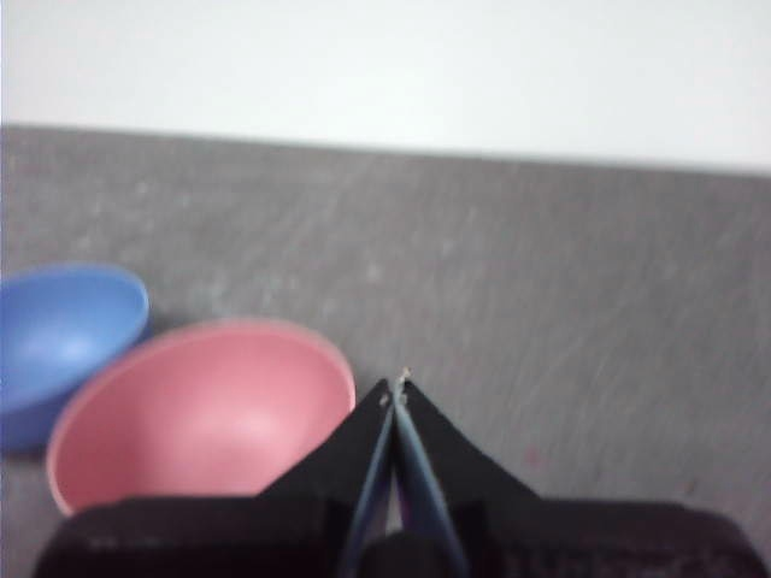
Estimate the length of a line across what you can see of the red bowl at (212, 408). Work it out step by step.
Physical size ≈ 15.0 cm
Edges: (56, 427), (354, 395)
Size in the image = sqrt((354 - 56)^2 + (427 - 395)^2) = 300 px
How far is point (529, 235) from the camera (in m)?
0.568
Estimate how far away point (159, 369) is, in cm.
32.7
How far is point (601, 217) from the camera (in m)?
0.595
